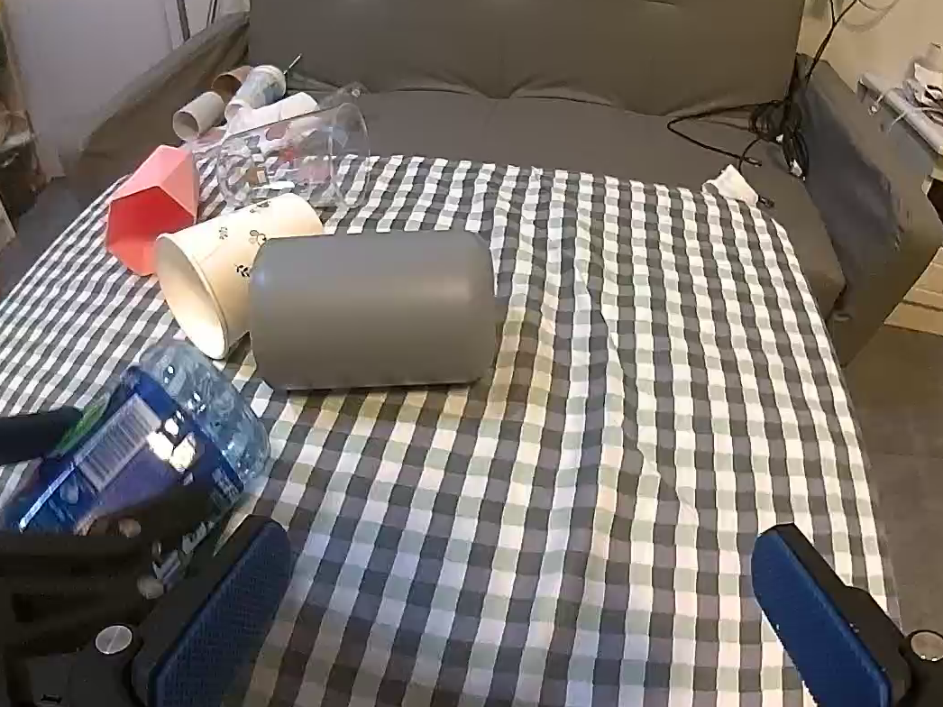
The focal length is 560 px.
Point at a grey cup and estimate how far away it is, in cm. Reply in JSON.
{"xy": [371, 310], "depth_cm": 21.8}
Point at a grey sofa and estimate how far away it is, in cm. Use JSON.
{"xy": [524, 9], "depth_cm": 91.6}
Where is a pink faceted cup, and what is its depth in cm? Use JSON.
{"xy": [153, 207], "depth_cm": 28.7}
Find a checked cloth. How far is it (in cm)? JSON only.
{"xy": [614, 433], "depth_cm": 24.2}
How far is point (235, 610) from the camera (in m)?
0.079
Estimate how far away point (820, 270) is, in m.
0.709
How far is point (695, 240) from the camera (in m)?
0.361
